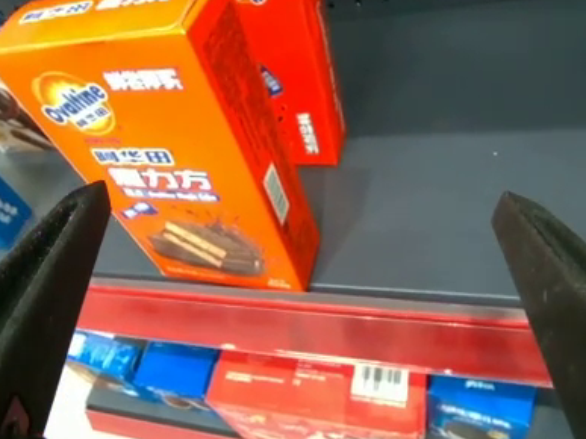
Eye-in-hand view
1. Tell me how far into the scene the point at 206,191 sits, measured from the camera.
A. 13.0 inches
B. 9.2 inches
B.
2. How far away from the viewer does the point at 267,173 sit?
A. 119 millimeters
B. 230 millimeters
B.
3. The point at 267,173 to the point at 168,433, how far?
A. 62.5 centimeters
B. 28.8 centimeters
A.
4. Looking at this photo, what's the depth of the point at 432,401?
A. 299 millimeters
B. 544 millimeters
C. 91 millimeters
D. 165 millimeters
B.
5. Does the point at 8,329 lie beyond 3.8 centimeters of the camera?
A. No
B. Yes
B.
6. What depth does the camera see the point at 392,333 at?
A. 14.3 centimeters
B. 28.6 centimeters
B.
